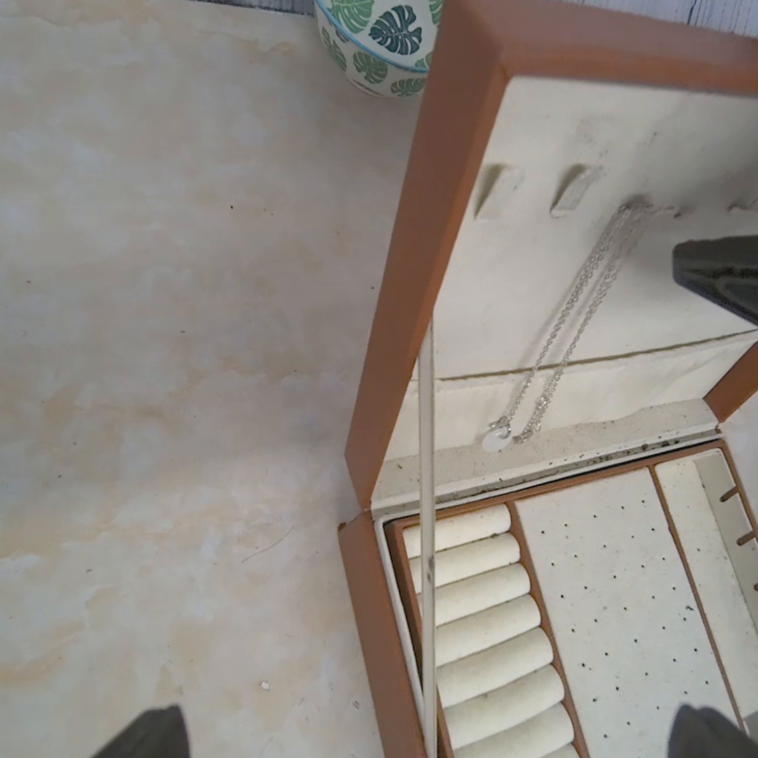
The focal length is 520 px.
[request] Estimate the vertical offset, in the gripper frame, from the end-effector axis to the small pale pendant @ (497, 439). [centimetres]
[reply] The gripper's vertical error to the small pale pendant @ (497, 439), expressed in its own frame, is 2.8 cm down.
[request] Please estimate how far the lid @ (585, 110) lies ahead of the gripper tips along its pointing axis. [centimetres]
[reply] Around 6.3 cm to go.
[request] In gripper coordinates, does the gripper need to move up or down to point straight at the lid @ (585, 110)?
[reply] In the end effector's frame, the vertical direction toward the lid @ (585, 110) is up.
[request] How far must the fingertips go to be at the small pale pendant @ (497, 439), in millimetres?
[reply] The fingertips are 160 mm from the small pale pendant @ (497, 439).
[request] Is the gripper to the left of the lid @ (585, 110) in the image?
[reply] yes
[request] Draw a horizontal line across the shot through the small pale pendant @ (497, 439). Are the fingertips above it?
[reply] No.
